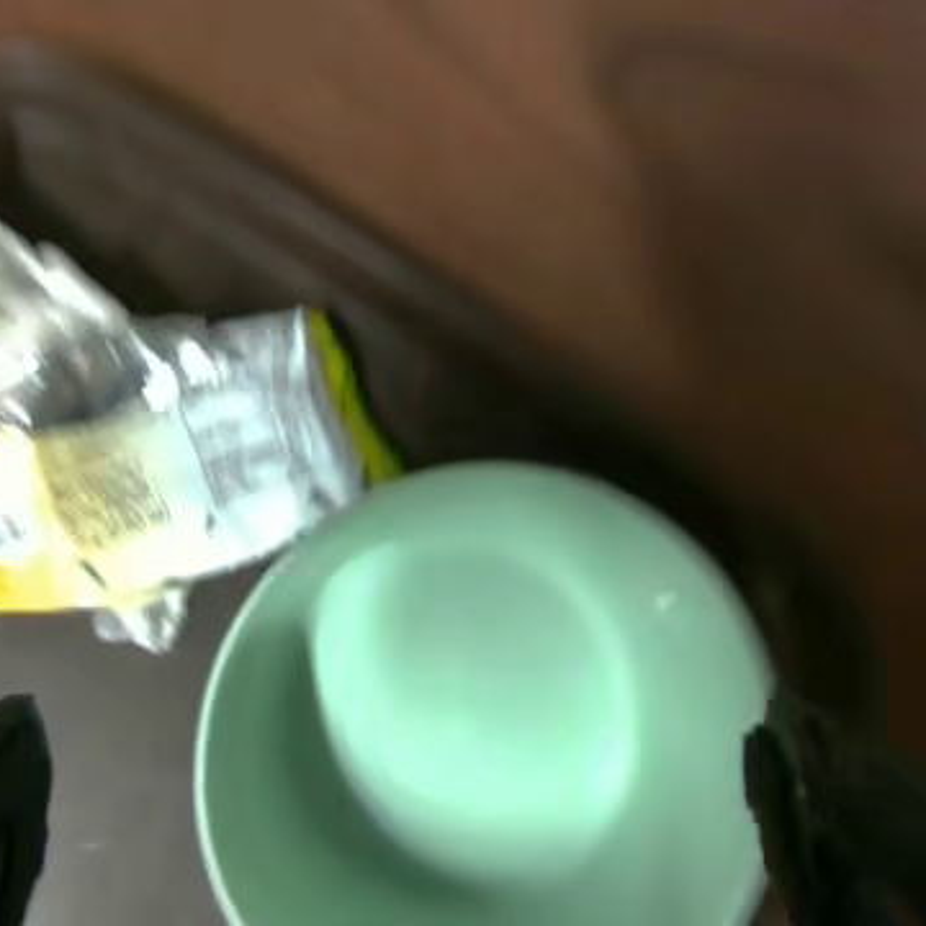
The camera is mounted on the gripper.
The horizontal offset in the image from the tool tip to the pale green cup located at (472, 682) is 2.2 cm right.
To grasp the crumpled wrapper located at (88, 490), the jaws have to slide left.
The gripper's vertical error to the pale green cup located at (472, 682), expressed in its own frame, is 7.2 cm down.
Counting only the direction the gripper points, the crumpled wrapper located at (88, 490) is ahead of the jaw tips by 8.5 cm.
